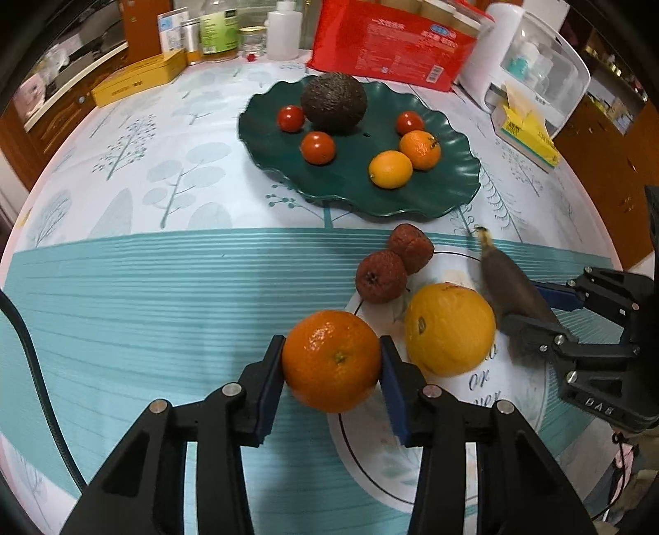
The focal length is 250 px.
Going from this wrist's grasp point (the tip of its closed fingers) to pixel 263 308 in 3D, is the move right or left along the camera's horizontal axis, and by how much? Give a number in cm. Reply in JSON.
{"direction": "left", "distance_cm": 3.8}

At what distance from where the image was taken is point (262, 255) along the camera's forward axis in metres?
0.162

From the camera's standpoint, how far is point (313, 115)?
190 mm

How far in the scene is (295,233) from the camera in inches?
6.78

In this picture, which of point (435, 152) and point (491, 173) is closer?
point (435, 152)

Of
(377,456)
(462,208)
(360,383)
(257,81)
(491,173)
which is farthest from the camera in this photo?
(257,81)

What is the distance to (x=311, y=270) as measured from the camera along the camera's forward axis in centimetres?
16.3

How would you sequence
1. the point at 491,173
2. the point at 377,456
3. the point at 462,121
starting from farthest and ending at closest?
the point at 462,121 > the point at 491,173 > the point at 377,456

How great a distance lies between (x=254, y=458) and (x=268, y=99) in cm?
31.0

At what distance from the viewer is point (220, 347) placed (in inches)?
5.28

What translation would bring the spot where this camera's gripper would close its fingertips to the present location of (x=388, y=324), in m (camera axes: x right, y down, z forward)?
(0.038, -0.006, 0.024)

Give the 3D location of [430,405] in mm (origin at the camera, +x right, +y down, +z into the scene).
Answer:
(33, 41, 70)

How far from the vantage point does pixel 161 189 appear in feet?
0.573

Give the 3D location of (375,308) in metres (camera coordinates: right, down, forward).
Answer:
(0.030, 0.019, 0.157)

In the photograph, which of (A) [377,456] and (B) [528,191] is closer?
(A) [377,456]

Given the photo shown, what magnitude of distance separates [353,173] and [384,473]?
221mm

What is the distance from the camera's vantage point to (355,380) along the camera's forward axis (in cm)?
9.4

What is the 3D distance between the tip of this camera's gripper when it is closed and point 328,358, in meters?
0.037

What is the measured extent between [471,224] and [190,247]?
0.235m

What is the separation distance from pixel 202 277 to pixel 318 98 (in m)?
0.171

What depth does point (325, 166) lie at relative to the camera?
0.647 ft

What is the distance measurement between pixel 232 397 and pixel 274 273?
0.317 ft

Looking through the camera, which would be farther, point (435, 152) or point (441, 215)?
point (435, 152)

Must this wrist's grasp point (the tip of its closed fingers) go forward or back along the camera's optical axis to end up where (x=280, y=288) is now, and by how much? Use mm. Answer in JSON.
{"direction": "forward", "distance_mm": 24}

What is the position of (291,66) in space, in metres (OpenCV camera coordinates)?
(-0.062, -0.364, 0.316)

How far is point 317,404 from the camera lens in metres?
0.095

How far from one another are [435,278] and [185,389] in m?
0.182
